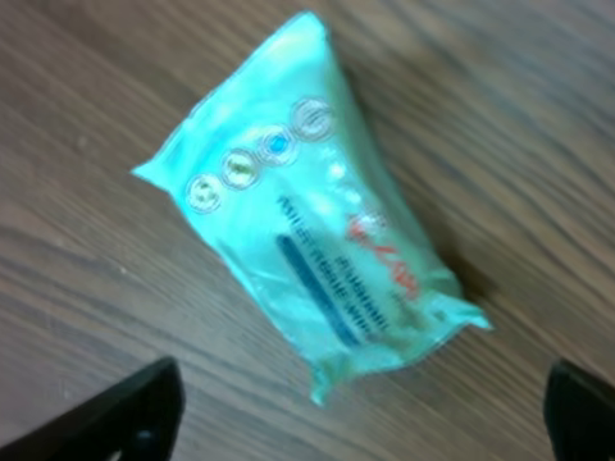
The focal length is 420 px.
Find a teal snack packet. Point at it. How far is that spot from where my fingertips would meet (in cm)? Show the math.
Where the fingertips would meet: pixel (360, 381), depth ≈ 9.5 cm
Teal snack packet: pixel (269, 172), depth ≈ 13.9 cm
Forward = object depth − fingertip depth = 13.9 − 9.5 = 4.4 cm
Right of the fingertips ≈ -3.0 cm
Down from the fingertips ≈ -5.4 cm
Total distance = √(forward² + right² + down²) = √(4.4² + (-3.0)² + (-5.4)²) = 7.6 cm
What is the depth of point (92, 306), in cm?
19.9
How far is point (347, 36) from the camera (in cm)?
15.2
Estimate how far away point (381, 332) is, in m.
0.147
